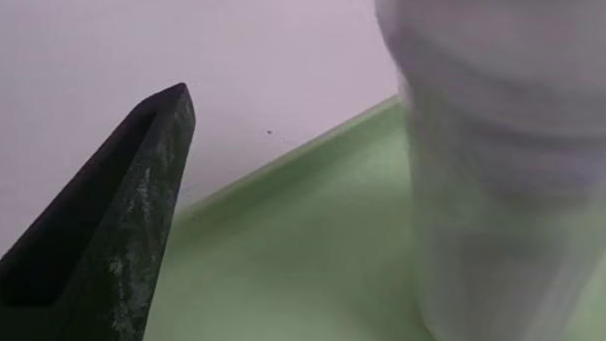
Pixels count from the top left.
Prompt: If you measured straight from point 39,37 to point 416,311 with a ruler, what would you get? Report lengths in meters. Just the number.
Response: 0.165

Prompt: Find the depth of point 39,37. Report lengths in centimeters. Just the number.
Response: 23.9

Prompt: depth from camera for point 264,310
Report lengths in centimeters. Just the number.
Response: 17.2

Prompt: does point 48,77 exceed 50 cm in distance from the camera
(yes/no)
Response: no

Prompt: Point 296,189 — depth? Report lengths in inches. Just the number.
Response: 7.3

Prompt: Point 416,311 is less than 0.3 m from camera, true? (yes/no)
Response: yes

